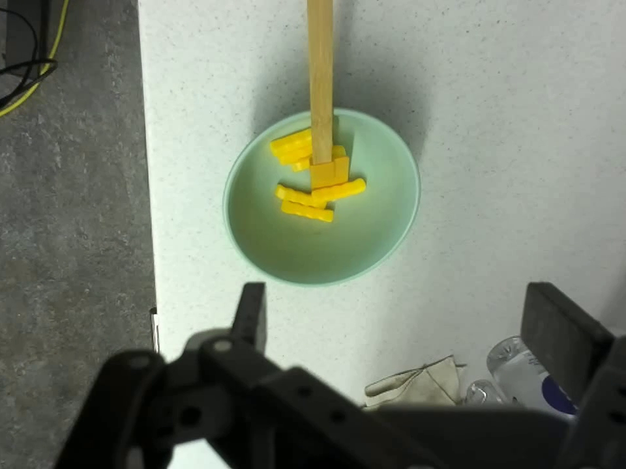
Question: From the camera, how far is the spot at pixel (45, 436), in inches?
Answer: 67.3 in

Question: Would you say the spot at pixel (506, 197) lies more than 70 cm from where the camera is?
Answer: no

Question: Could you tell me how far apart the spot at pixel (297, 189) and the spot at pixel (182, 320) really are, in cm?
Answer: 19.8 cm

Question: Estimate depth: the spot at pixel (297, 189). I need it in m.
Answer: 0.449 m

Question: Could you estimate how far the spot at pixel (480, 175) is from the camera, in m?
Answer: 0.508 m

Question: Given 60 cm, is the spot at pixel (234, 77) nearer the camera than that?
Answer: yes

